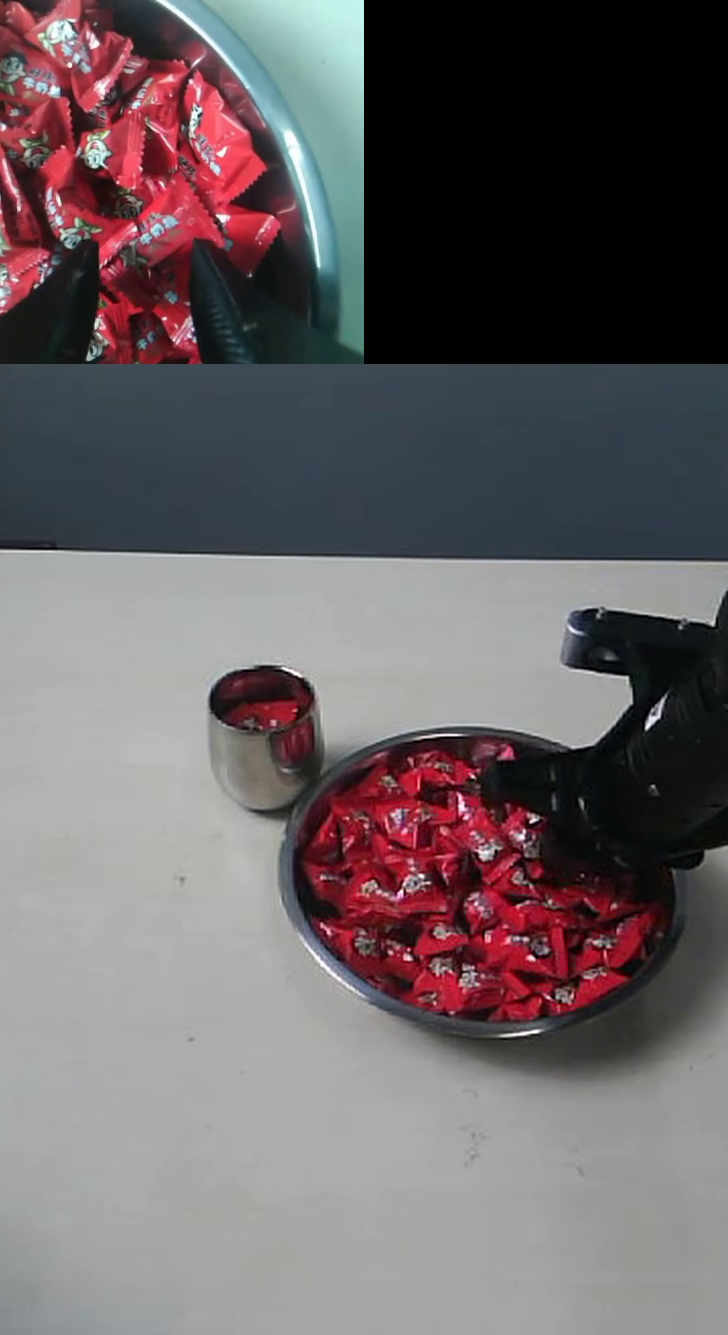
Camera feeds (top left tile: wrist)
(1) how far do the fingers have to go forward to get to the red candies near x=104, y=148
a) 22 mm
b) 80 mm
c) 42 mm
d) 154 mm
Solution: a
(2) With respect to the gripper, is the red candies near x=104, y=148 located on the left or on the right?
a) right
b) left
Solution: b
